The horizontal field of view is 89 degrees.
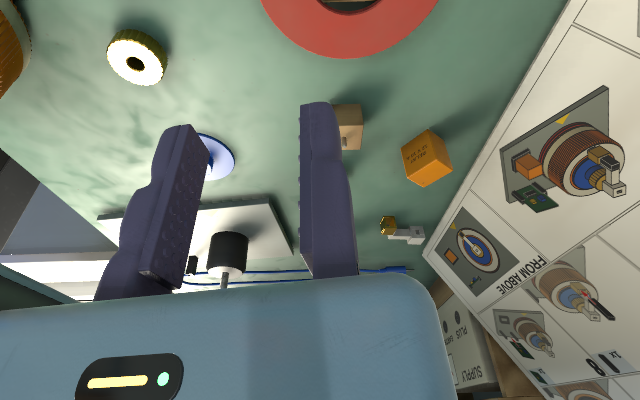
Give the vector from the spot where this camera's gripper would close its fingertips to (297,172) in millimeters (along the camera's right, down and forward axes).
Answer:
(-14, 3, 176)

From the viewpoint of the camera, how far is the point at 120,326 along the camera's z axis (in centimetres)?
6.0

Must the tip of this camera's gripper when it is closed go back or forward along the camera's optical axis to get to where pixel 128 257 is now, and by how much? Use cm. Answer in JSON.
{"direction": "back", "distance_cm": 3.0}

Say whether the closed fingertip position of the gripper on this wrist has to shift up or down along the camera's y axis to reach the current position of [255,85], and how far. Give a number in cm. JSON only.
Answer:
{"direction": "up", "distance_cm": 4.8}

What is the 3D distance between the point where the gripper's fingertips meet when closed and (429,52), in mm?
128

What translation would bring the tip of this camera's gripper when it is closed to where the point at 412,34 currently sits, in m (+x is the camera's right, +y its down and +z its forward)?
(0.060, -0.069, 0.074)

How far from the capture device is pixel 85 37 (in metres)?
0.18

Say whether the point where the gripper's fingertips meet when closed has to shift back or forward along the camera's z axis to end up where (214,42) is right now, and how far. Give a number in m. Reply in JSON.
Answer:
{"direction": "forward", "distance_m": 0.074}

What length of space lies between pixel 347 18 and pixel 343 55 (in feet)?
0.07

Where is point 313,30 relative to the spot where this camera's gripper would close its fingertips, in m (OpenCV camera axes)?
(0.003, -0.062, 0.056)

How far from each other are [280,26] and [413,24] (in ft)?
0.23

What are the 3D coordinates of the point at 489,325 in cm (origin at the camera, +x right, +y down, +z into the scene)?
(19.4, 14.4, 37.2)

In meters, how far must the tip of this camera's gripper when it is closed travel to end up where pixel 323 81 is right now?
0.11

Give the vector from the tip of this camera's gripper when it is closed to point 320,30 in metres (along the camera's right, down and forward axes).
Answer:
(0.006, -0.062, 0.056)

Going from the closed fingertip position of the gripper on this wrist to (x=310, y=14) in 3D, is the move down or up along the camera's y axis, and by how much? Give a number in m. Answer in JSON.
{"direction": "up", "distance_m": 0.067}

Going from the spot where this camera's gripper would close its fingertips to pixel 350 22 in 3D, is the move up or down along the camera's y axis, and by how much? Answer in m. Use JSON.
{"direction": "up", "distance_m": 0.065}

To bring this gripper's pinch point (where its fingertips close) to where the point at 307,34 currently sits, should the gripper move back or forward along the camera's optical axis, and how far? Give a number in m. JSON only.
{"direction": "forward", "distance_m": 0.058}

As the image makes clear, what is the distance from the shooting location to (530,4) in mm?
177

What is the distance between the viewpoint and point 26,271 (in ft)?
3.11

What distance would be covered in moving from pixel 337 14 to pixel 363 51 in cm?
2.6
